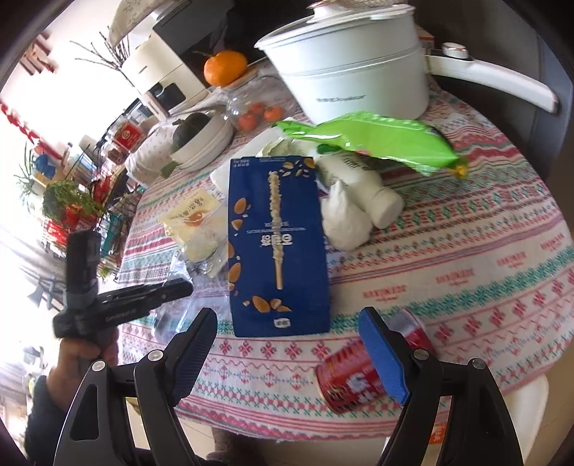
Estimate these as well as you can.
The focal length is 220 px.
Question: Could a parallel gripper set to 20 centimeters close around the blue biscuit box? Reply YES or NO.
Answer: YES

